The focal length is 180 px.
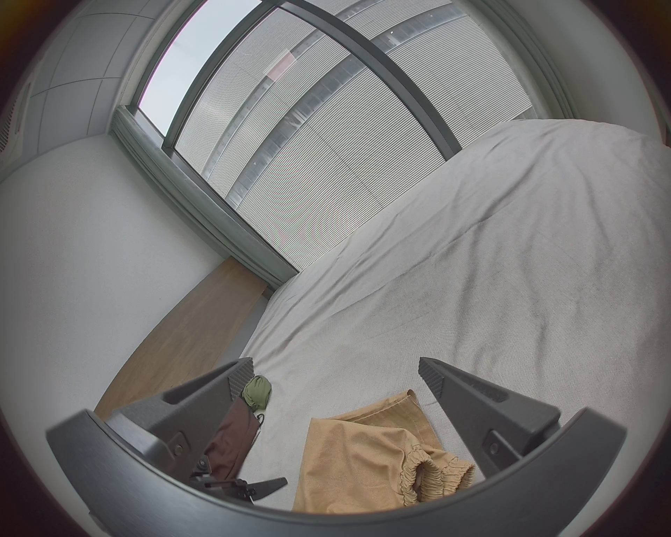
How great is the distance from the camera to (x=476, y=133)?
2.353 ft

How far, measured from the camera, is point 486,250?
0.955 ft

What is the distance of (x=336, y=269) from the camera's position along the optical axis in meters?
0.82

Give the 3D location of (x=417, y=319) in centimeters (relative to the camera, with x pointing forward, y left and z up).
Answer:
(31.8, -15.7, -9.6)

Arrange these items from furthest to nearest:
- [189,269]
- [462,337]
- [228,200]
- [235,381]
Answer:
[228,200]
[189,269]
[462,337]
[235,381]

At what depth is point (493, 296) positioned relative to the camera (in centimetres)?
22.7

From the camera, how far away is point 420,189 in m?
0.79

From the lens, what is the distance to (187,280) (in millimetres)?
1036

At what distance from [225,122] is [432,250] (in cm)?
150.8

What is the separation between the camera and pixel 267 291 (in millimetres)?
1427

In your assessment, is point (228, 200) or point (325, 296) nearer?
point (325, 296)

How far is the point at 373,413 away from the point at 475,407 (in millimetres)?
241

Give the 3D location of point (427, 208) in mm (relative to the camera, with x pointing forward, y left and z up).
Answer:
(603, -341, 222)

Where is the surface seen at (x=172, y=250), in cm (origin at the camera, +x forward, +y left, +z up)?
(103.7, 117.7, 12.8)

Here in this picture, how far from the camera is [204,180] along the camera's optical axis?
118.1 cm

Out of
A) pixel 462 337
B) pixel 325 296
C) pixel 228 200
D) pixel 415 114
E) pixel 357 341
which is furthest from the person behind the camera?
pixel 228 200

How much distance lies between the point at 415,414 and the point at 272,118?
4.790 ft

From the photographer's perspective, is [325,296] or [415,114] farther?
[415,114]

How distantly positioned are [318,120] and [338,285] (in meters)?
1.00

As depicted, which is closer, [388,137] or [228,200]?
[388,137]

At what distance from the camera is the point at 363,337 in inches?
15.40

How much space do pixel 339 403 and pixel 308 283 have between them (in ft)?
2.41

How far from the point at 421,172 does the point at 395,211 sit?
1.427 ft
